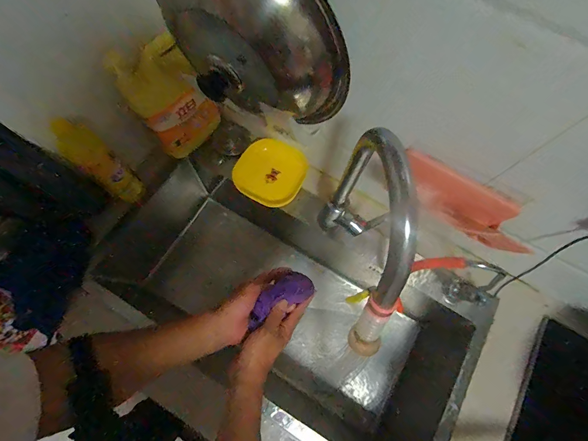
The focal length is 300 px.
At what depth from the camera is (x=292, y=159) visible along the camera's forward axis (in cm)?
64.3

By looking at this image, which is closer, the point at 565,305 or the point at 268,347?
the point at 268,347

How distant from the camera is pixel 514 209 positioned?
44.3 centimetres

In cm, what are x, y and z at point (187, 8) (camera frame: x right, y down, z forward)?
(-13.8, -27.5, 38.9)

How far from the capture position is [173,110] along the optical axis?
1.839 feet

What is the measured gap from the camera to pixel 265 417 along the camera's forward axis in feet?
1.71

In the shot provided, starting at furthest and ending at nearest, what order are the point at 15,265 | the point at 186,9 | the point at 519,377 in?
1. the point at 15,265
2. the point at 519,377
3. the point at 186,9

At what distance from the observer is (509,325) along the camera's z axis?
61.5 cm

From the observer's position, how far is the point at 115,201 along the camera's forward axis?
2.219ft

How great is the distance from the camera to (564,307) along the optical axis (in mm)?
589

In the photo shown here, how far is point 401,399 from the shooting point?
1.984 ft

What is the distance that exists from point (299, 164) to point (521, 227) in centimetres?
40.1

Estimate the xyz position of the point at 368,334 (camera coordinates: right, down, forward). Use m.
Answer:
(0.087, 0.134, 0.352)

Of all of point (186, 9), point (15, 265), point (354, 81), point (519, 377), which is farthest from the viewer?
point (15, 265)

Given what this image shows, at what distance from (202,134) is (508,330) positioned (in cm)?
75.6

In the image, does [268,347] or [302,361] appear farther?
[302,361]

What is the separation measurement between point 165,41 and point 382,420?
0.80 m

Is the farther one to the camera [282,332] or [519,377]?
[519,377]

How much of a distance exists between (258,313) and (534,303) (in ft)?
1.88

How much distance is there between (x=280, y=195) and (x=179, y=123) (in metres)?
0.24

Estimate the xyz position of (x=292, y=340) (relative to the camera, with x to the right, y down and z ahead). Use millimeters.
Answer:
(-3, 304, 759)

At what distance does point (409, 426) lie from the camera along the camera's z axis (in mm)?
563

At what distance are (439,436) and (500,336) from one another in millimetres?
235
